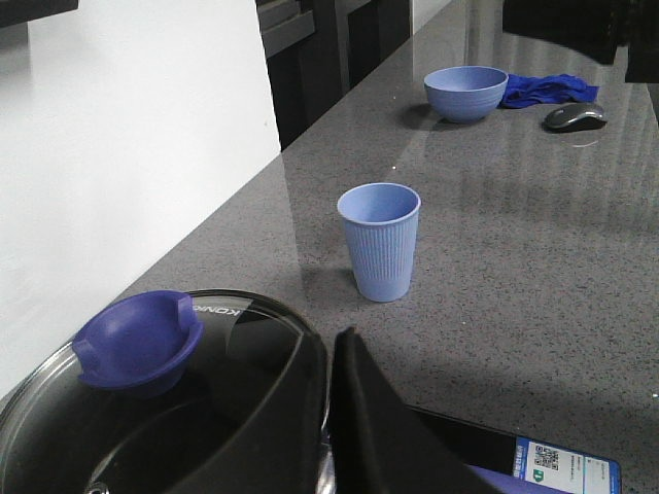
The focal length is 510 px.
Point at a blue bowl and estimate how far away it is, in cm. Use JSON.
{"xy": [463, 93], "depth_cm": 85.0}
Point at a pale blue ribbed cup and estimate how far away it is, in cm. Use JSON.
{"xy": [378, 211], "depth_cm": 54.3}
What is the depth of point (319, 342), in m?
0.105
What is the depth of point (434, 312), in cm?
51.5
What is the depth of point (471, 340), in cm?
47.8
